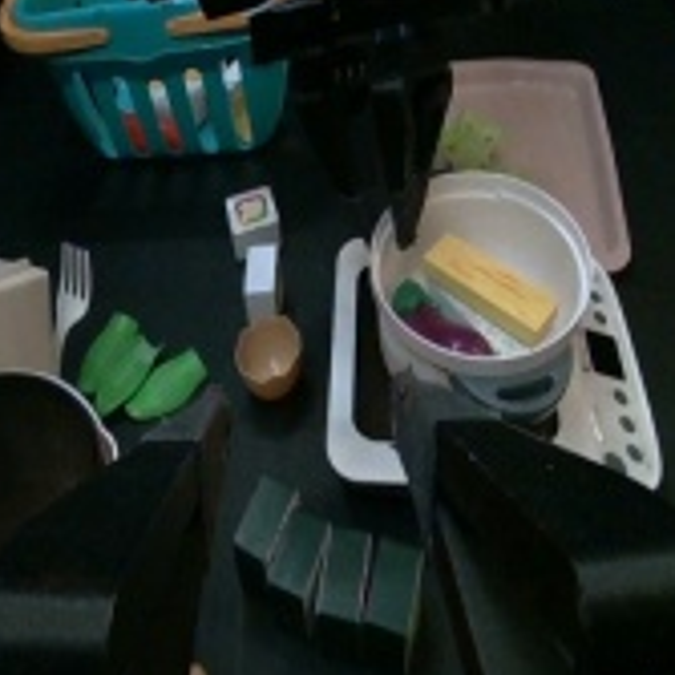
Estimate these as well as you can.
What distance is point x=30, y=317 from the camera at?

335mm

What's nearer the camera in this picture, point x=22, y=14 or point x=260, y=559?

point x=260, y=559

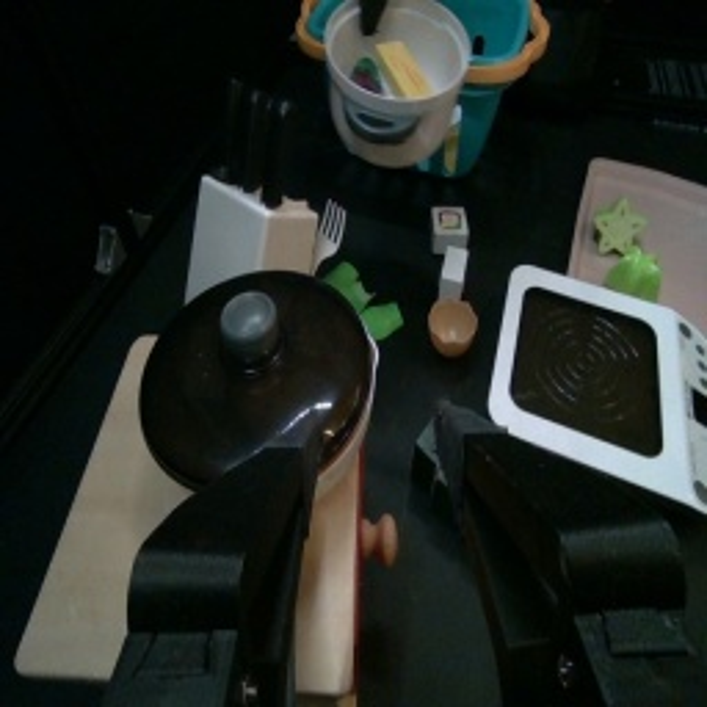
What distance is point x=371, y=194 from the camera at?

533mm

What's nearer the camera in this picture, point x=238, y=349 or point x=12, y=498?

point x=238, y=349

